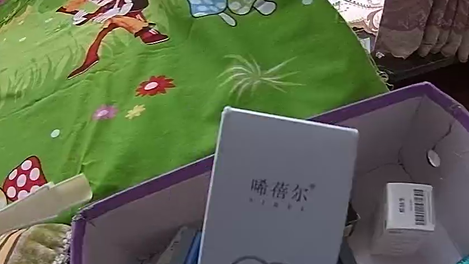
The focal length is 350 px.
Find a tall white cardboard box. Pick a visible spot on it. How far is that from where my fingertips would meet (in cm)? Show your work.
Where the fingertips would meet: pixel (267, 242), depth ~ 12.9 cm
Tall white cardboard box: pixel (282, 174), depth ~ 9.8 cm
Forward = object depth - fingertip depth = 9.8 - 12.9 = -3.1 cm
Right of the fingertips ~ 0.4 cm
Down from the fingertips ~ -2.9 cm
Straight-line distance = sqrt(forward**2 + right**2 + down**2) = sqrt((-3.1)**2 + 0.4**2 + (-2.9)**2) = 4.3 cm
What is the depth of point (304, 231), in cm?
9.7
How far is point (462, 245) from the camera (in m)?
0.28
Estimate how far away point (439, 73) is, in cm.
104.3
